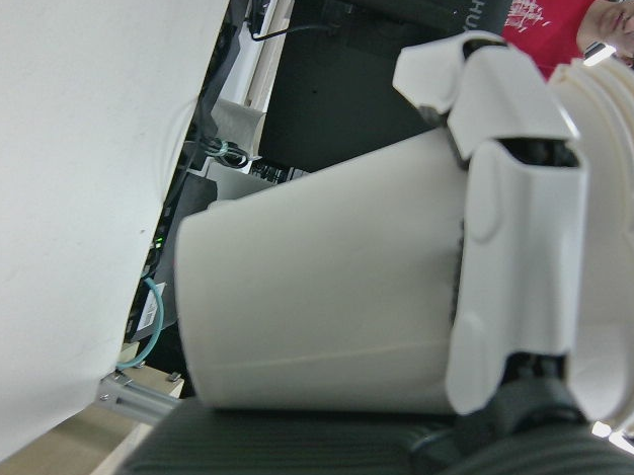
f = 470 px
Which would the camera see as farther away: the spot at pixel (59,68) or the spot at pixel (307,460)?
The spot at pixel (59,68), by depth.
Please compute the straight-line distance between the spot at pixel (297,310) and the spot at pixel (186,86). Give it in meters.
0.466 metres or so.
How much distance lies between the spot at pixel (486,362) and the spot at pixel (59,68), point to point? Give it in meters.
I'd say 0.333 metres.
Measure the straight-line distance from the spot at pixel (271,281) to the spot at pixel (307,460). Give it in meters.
roughly 0.036 metres
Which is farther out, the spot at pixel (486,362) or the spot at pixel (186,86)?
The spot at pixel (186,86) is more distant.
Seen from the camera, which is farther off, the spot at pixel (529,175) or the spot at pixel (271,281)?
The spot at pixel (271,281), I'd say.
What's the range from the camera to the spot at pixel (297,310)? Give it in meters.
I'd say 0.097 metres.
